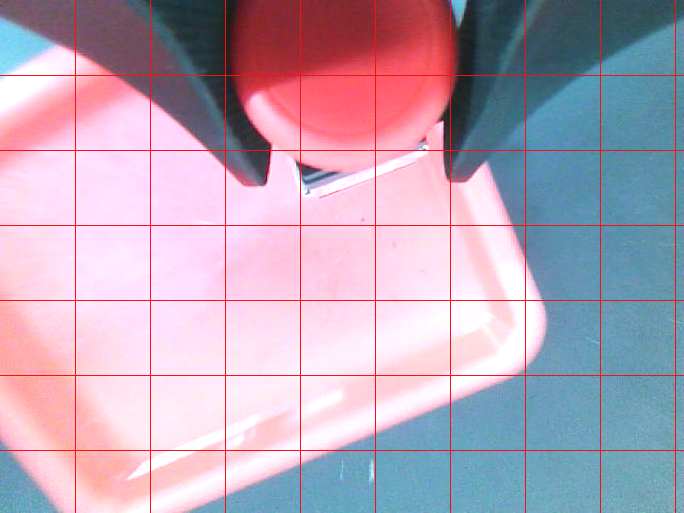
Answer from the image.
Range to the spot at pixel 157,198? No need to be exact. approximately 32 centimeters
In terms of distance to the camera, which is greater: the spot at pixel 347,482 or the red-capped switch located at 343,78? the spot at pixel 347,482
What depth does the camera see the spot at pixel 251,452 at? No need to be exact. approximately 35 centimeters
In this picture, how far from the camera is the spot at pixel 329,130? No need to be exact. approximately 9 centimeters
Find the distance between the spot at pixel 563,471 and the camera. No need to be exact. approximately 39 centimeters
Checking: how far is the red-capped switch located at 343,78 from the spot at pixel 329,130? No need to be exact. approximately 1 centimeter
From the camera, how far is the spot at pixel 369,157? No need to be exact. approximately 10 centimeters
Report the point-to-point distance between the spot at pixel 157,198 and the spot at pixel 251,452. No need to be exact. approximately 17 centimeters
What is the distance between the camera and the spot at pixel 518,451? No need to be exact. approximately 38 centimeters
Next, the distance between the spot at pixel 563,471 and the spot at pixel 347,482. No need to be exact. approximately 16 centimeters
